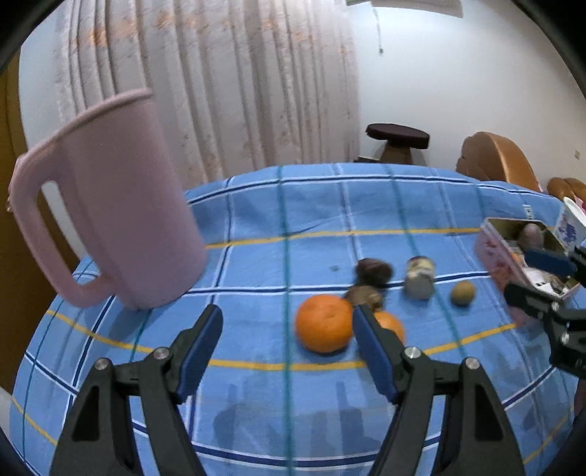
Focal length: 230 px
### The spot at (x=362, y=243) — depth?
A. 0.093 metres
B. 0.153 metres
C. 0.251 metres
C. 0.251 metres

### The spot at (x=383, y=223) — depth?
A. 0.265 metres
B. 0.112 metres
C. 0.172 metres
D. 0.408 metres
A. 0.265 metres

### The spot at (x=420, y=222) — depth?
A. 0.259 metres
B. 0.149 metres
A. 0.259 metres

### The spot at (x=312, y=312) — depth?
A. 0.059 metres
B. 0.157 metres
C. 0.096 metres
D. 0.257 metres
B. 0.157 metres

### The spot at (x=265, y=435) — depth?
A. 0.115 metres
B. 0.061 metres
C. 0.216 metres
A. 0.115 metres

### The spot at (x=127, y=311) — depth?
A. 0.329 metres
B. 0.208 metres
B. 0.208 metres

